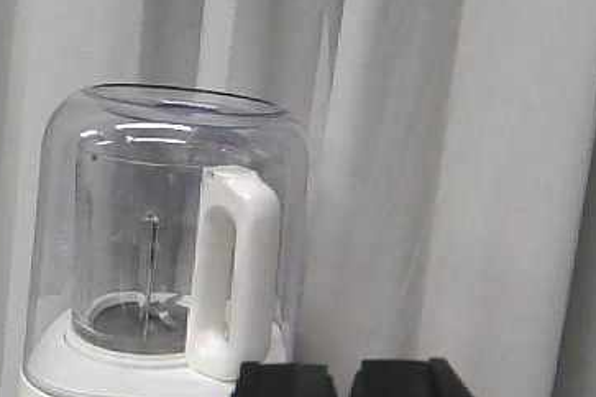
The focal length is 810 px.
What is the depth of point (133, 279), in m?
0.63
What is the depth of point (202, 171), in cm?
57.3
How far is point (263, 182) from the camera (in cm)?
57.2
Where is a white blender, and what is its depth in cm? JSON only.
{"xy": [166, 282], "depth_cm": 61.8}
